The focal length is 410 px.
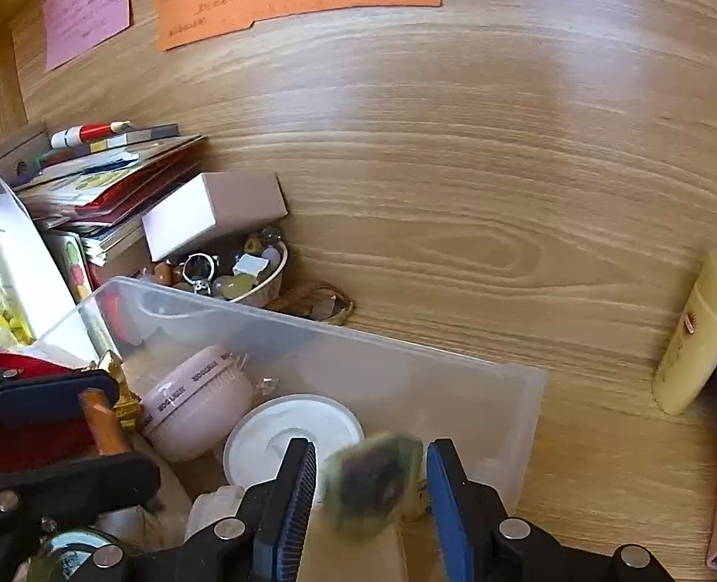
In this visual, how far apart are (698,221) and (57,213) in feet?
1.32

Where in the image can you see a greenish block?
(375, 488)

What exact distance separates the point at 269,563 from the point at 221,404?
121 millimetres

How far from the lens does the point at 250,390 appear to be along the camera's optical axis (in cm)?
19.8

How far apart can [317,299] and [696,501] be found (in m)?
0.28

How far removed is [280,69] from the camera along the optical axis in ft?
0.77

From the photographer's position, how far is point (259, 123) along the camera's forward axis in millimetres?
262

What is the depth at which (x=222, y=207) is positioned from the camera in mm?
229

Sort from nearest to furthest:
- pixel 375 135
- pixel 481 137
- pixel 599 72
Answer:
pixel 599 72
pixel 481 137
pixel 375 135

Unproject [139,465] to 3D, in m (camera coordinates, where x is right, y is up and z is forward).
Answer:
(-0.064, -0.048, 0.098)

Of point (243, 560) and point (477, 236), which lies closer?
point (243, 560)

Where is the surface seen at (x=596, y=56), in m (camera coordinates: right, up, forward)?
(0.120, 0.128, 0.162)

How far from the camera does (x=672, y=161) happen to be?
0.17 metres

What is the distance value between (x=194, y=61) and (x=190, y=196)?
0.12 metres

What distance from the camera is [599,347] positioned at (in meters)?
0.24

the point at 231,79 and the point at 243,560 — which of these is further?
the point at 231,79

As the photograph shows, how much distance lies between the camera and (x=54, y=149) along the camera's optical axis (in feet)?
0.92

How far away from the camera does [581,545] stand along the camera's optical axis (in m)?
0.14
